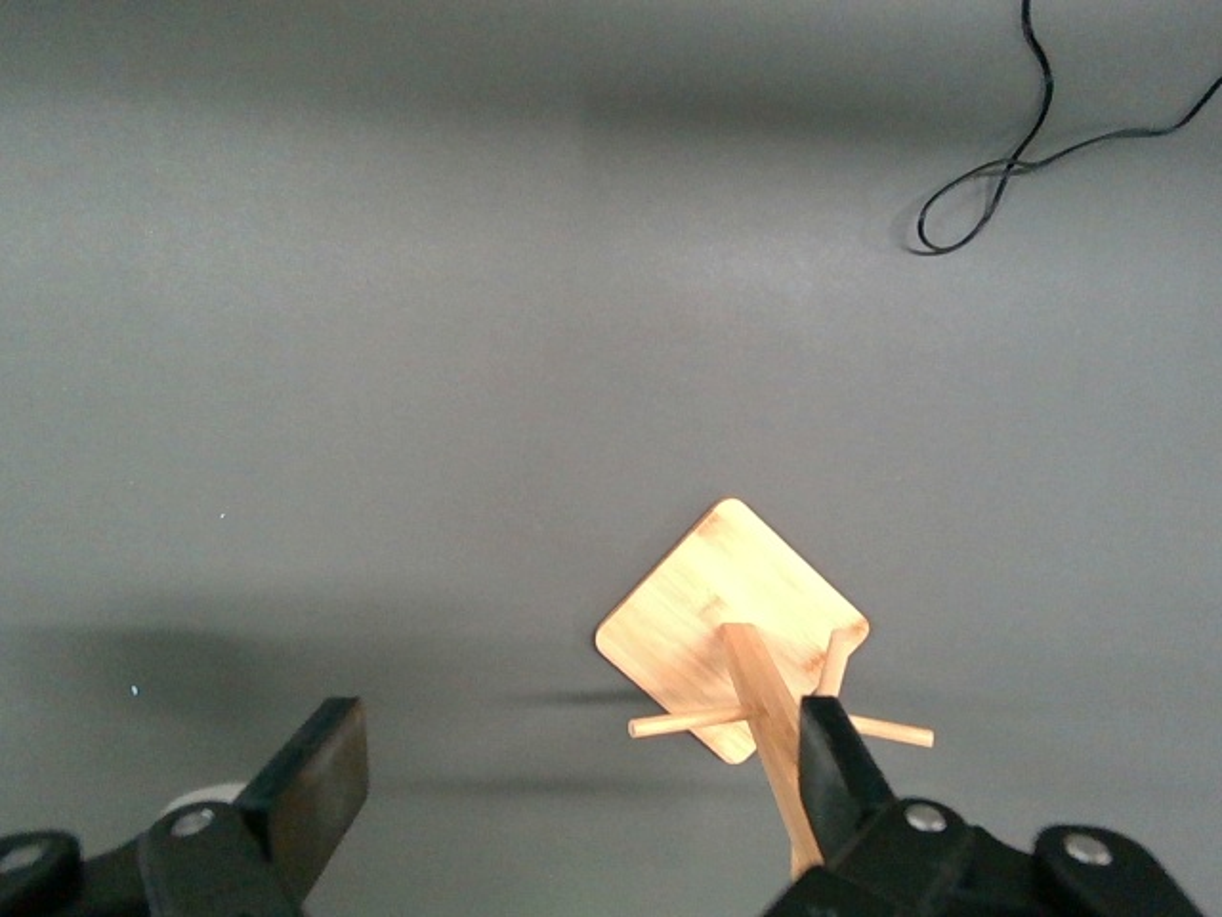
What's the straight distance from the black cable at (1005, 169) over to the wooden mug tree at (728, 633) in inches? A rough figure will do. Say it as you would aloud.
Sixteen inches
